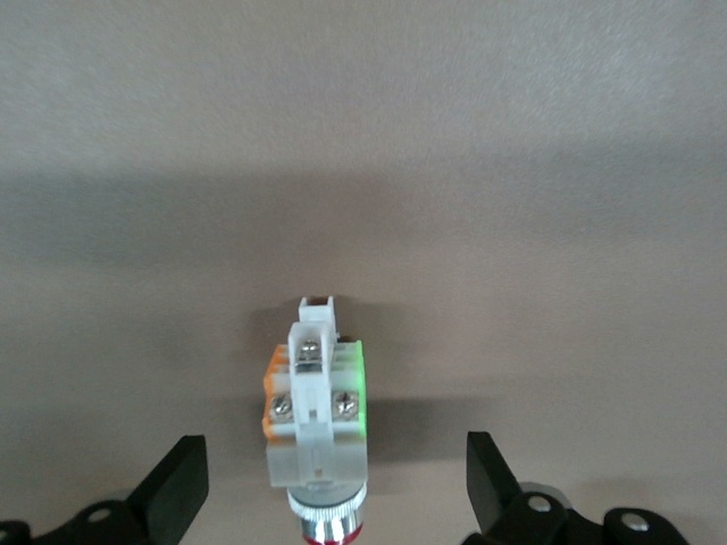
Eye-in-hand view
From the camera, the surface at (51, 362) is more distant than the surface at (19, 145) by 2.2 cm.
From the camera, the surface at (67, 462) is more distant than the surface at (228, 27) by 4.3 cm.
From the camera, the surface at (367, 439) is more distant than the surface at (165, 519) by 4.9 cm.
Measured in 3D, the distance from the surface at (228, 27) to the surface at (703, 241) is 16.6 cm.
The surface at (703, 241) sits 14.8 cm from the camera.
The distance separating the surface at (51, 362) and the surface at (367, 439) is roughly 11.7 cm.
